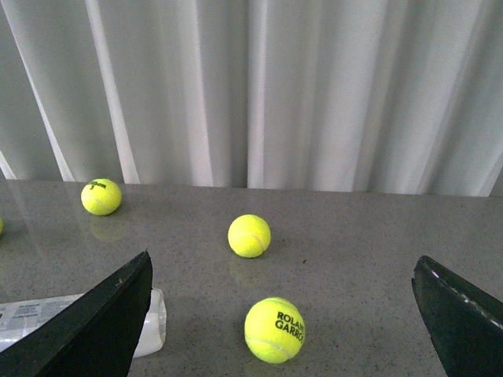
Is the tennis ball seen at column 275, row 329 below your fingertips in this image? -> Yes.
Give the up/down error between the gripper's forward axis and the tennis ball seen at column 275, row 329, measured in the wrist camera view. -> In the tool frame, the up-or-down offset from the tool line to the tennis ball seen at column 275, row 329 is 219 millimetres down.
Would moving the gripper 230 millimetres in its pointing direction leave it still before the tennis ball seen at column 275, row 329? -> no
